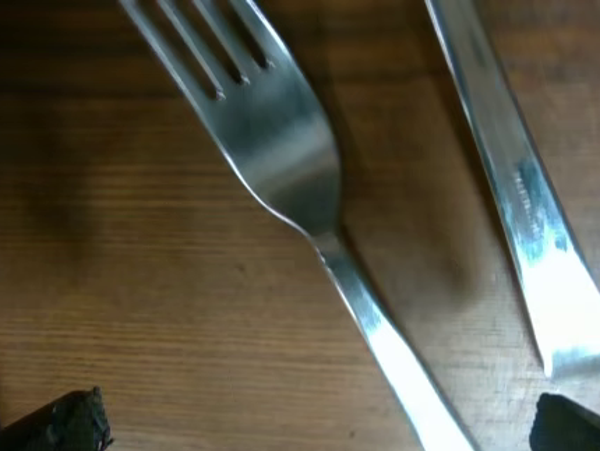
hand lateral shift for the fork handle at (x=417, y=386) = Right by 1.2 inches
the metal fork at (x=265, y=120) in-plane fingertip correction = Left by 0.5 inches and up by 2.1 inches
gripper advance to level with the fork handle at (x=417, y=386) = 1.2 inches
